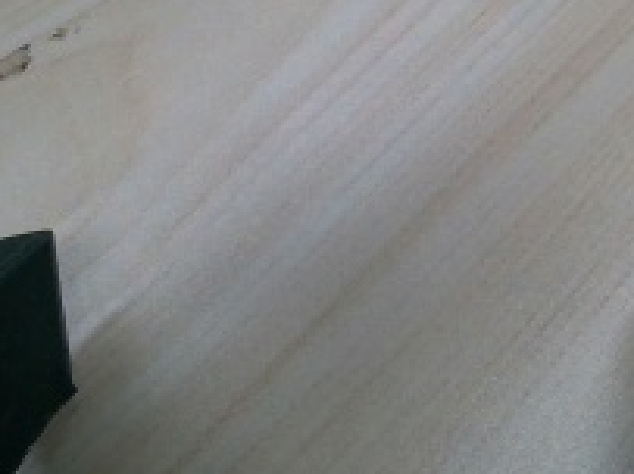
<question>Determine whether the spot at (313, 416) is positioned at a distance of less than 7 cm from the camera.</question>
<answer>nope</answer>
<question>Give me the range from the camera to the spot at (520, 169).</question>
<answer>11.3 cm.</answer>
<question>is the spot at (279, 391) closer than 20 cm to the camera</question>
<answer>yep</answer>
<question>distance from camera to the spot at (423, 226)?</question>
<answer>Around 10.9 cm.</answer>
<question>Which is closer to where the photo was taken from, the spot at (488, 123) or the spot at (182, 472)?</question>
<answer>The nearer one is the spot at (182, 472).</answer>
<question>Compute the depth of the spot at (423, 42) in camera coordinates.</question>
<answer>The depth is 12.4 cm.</answer>
<question>How much is the distance from the spot at (488, 123) to the spot at (279, 391)?</question>
<answer>My estimate is 5.8 cm.</answer>
<question>I'm wondering how far the spot at (423, 226) is from the spot at (182, 472).</question>
<answer>Approximately 5.1 cm.</answer>
